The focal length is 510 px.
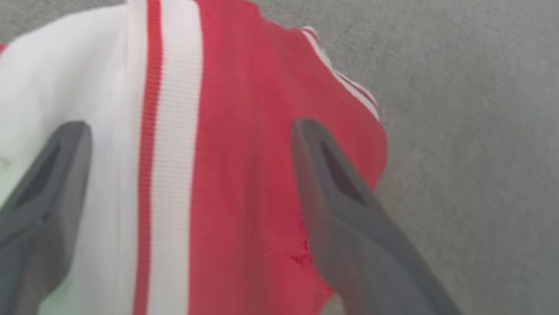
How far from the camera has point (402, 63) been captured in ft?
0.850

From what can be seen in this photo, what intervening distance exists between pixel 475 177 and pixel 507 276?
0.140 ft

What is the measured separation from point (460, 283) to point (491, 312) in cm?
1.4

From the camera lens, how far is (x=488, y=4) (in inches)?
12.24

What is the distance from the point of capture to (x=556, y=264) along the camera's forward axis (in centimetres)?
22.4

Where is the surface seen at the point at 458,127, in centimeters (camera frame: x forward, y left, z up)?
(24.8, -8.2, 1.4)

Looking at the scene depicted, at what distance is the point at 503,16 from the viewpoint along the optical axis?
30.7cm

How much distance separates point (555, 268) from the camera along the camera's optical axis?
22.3 cm

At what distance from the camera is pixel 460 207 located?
0.223m

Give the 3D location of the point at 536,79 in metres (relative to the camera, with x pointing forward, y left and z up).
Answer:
(0.284, -0.135, 0.042)

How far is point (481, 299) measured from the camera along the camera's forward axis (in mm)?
203

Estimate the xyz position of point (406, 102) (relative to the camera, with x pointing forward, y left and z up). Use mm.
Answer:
(245, -58, 26)

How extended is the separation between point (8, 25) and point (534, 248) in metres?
0.236

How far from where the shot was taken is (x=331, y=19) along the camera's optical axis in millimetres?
262

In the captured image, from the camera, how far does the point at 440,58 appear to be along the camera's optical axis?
0.885 feet
